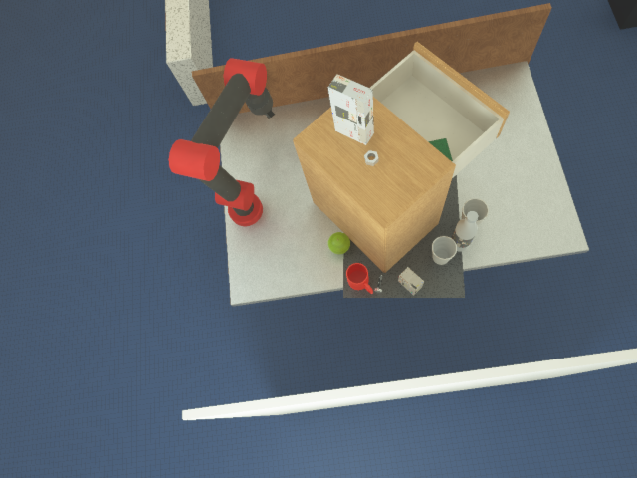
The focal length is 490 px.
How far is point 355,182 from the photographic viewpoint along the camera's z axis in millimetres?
1234

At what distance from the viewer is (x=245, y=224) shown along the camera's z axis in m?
1.660

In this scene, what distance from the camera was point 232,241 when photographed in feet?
5.476

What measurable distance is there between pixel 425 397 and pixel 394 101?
126.9cm

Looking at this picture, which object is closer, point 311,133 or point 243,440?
point 311,133

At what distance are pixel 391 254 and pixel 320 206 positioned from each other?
317 millimetres

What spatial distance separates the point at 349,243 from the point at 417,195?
0.413 meters

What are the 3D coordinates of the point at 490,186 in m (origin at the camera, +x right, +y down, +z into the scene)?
(0.565, -0.172, 1.620)

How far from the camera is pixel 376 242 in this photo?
1354 millimetres

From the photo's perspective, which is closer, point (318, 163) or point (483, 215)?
point (318, 163)

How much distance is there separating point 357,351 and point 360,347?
22 mm

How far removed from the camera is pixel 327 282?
158.2 centimetres

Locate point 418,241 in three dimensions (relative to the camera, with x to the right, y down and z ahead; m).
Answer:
(0.321, 0.008, 1.580)

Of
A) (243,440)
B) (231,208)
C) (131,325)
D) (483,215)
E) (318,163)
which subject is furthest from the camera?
(131,325)

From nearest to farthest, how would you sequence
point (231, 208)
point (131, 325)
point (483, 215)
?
1. point (483, 215)
2. point (231, 208)
3. point (131, 325)

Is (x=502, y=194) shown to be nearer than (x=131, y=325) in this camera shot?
Yes

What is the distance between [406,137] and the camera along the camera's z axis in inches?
49.51

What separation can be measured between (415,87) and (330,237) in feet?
1.711

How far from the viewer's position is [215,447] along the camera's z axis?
6.950 feet

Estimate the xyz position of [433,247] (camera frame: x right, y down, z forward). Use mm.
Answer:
(352, 26, 1508)

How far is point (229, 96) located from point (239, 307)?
3.965ft

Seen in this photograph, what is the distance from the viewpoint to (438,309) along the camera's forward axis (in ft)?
7.197

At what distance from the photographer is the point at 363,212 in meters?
1.235
